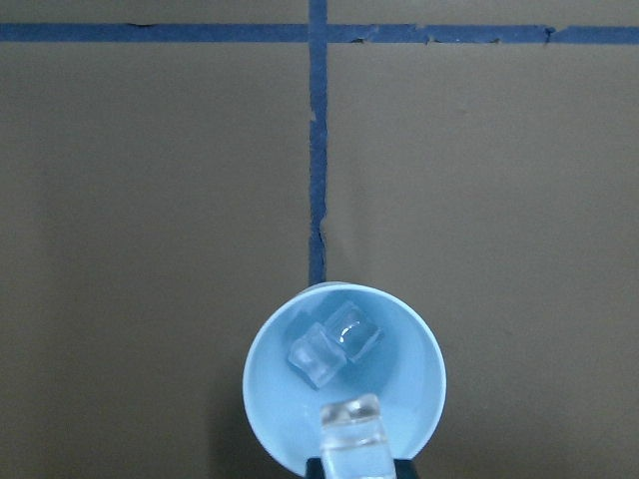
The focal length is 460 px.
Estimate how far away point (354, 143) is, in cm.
25.1
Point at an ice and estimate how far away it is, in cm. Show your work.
Position in the image: (355, 451)
Endpoints: (322, 451), (385, 435)
Span in pixels = sqrt((385 - 322)**2 + (451 - 435)**2) = 65 px
Physical span ~ 2.2 cm
Distance = focal length * physical span / span in pixels = 460 * 2.2 / 65 = 15.6 cm
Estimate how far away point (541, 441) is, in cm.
26.0
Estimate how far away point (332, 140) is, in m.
0.251
